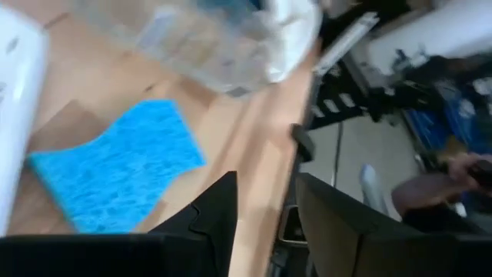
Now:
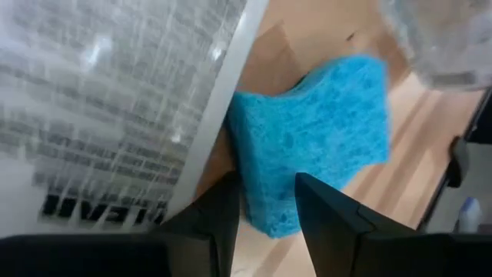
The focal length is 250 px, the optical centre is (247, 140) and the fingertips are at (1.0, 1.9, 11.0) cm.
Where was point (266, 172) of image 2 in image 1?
[72, 199]
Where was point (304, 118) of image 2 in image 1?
[100, 156]
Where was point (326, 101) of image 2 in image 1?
[120, 139]
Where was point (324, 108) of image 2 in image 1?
[119, 144]
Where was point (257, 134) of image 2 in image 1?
[53, 177]
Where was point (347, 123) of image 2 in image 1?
[148, 148]
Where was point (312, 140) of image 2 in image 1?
[114, 168]
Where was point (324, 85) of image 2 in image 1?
[114, 129]
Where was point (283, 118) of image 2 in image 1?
[77, 160]
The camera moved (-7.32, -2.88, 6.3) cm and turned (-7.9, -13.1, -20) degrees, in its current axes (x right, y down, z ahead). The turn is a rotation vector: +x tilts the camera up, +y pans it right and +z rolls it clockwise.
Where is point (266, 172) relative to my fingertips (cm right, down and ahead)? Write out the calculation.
Match in image 1: (72, 199)
Lens distortion: small
With the camera's turn undone = (72, 199) rotated by (7.9, 13.1, 20) degrees = (144, 113)
Parallax in x = 144 − 266 = -122 px
Pixels from centre = 144 − 247 = -103 px
Depth = (focal length × move right − pixels from centre × move ahead) / parallax = (250 × (-7.32) − (-103) × 6.3) / (-122) = (-1830 − (-648.9)) / (-122) = -1181.1 / (-122) = 9.7 cm
Right of the camera = (x − centre x) × depth / focal length = (266 − 247) × 9.7 / 250 = 0.7 cm
Down from the camera = (y − centre y) × depth / focal length = (172 − 140) × 9.7 / 250 = 1.2 cm
From the fingertips = (right, down, depth) − fingertips = (0.7, 1.2, 9.7) − (1.0, 1.9, 11.0) = (-0.3, -0.7, -1.3) cm
Between the fingers? maybe
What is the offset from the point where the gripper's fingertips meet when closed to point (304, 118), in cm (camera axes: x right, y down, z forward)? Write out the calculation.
Match in image 1: (100, 156)
Lens distortion: small
With the camera's turn undone = (100, 156) rotated by (7.9, 13.1, 20) degrees = (175, 84)
Parallax in x = 175 − 304 = -129 px
Pixels from centre = 175 − 247 = -72 px
Depth = (focal length × move right − pixels from centre × move ahead) / parallax = (250 × (-7.32) − (-72) × 6.3) / (-129) = (-1830 − (-453.6)) / (-129) = -1376.4 / (-129) = 10.7 cm
Right of the camera = (x − centre x) × depth / focal length = (304 − 247) × 10.7 / 250 = 2.4 cm
Down from the camera = (y − centre y) × depth / focal length = (118 − 140) × 10.7 / 250 = -0.9 cm
From the fingertips = (right, down, depth) − fingertips = (2.4, -0.9, 10.7) − (1.0, 1.9, 11.0) = (1.4, -2.8, -0.3) cm
Between the fingers? no
